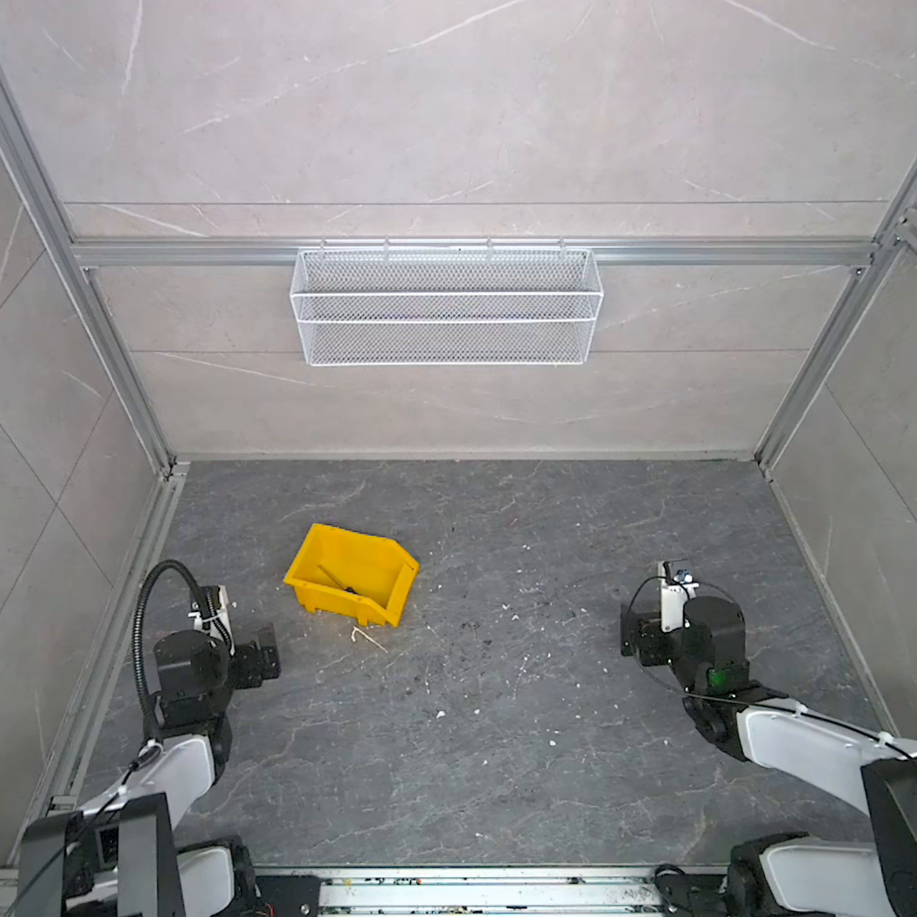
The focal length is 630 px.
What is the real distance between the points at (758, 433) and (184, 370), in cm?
108.7
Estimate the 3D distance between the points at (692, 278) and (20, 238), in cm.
97.4
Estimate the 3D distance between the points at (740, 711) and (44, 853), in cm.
61.7
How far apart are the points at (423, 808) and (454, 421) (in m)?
0.678
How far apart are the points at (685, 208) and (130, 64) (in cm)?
74.7
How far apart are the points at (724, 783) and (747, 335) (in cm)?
70.6
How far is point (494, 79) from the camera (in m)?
0.781
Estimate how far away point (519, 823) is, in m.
0.816
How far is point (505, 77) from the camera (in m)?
0.777
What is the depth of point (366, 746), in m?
0.881
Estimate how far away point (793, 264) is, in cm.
98.0
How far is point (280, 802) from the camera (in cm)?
82.9
